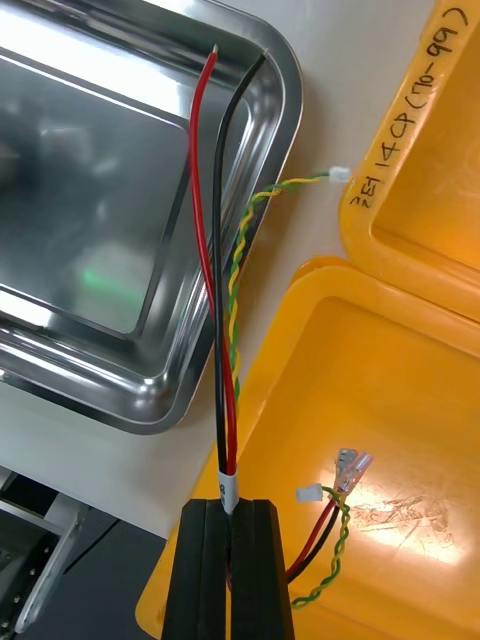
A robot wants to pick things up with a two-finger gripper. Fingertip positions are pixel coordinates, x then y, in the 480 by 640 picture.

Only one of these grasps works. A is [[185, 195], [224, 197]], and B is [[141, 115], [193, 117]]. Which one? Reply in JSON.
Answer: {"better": "A", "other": "finger_hits_object"}

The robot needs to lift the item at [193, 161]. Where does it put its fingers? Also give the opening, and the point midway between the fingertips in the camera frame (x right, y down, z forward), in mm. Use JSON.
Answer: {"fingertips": [[176, 143], [223, 146]], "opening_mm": 28, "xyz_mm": [-18, -101, 227]}

